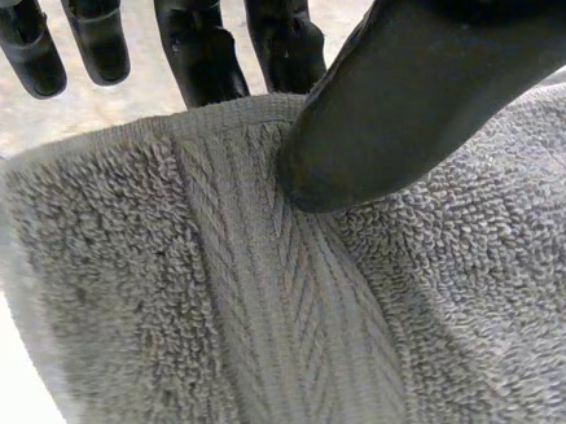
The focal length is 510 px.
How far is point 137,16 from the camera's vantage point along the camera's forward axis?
0.675 meters

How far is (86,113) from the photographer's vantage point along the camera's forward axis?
0.662 m

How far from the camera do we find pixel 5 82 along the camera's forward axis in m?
0.610

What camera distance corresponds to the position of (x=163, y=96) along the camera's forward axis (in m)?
0.710

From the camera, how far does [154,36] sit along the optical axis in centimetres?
69.0

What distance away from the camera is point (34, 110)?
0.631 meters

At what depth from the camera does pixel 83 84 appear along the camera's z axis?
65.5 cm

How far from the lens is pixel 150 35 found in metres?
0.688

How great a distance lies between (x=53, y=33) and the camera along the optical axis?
62.8cm
